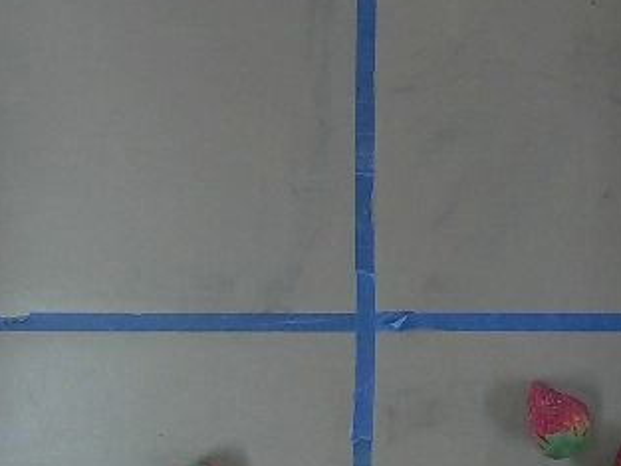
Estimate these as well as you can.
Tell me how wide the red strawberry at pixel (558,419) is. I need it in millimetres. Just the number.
30
